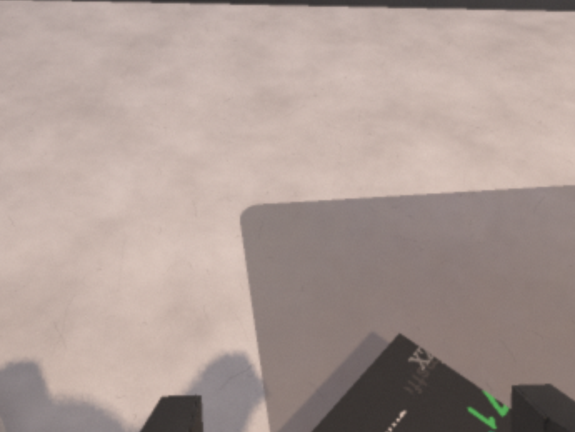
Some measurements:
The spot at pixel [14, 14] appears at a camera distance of 0.549 m.
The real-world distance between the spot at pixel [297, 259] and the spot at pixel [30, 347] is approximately 0.152 m.
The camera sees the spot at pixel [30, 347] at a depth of 0.292 m.
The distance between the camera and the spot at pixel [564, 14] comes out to 0.621 m.
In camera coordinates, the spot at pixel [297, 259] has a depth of 0.347 m.
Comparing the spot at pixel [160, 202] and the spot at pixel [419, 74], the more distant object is the spot at pixel [419, 74].
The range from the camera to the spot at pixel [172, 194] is 0.381 m.
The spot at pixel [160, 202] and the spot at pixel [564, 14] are 0.491 m apart.
